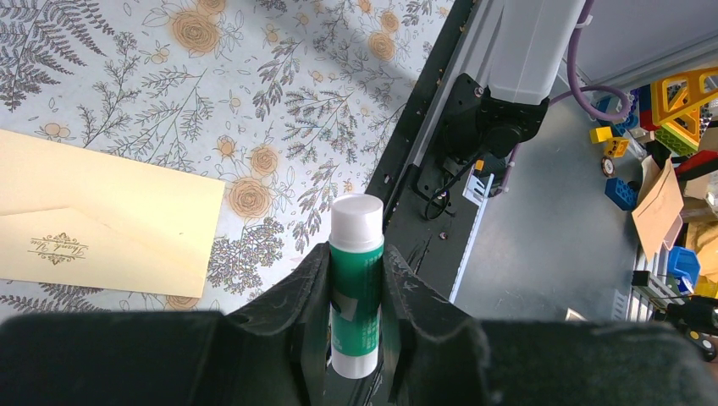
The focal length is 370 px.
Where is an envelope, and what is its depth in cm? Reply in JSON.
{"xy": [110, 216], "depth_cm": 30.1}
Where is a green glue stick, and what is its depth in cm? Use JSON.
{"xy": [356, 296], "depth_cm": 12.9}
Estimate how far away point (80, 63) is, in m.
0.307
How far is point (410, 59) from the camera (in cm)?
48.2
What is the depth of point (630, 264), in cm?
66.5
